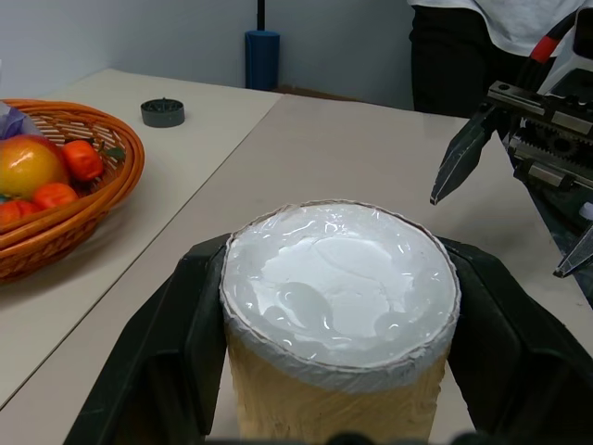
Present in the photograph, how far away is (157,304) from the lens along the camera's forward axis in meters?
0.068

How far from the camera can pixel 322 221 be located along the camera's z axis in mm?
92

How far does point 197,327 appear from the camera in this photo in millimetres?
63

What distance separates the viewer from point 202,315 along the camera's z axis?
66mm

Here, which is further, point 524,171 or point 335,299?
point 524,171

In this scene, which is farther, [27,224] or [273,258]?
[27,224]

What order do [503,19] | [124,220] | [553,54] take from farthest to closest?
[503,19]
[124,220]
[553,54]

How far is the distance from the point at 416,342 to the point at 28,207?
0.320 meters

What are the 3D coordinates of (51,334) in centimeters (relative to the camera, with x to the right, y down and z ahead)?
(-16.4, 7.4, 24.2)

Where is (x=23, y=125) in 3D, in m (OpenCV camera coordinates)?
(-0.263, -0.094, 0.348)

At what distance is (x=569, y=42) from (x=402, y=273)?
0.644 ft

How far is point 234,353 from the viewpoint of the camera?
0.248ft

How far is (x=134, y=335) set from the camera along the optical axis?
6.2 centimetres

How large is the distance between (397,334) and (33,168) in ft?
1.121

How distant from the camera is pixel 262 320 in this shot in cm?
6.8

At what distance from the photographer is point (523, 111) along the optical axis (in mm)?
185

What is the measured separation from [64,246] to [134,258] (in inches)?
2.08

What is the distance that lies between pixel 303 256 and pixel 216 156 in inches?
16.09

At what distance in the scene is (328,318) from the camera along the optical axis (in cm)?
7.0

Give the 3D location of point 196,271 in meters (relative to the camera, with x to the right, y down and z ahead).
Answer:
(-0.021, 0.010, 0.076)

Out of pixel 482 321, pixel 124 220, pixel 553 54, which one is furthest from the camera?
pixel 124 220

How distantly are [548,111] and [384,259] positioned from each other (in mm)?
158

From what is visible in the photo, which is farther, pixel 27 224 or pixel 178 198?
pixel 178 198
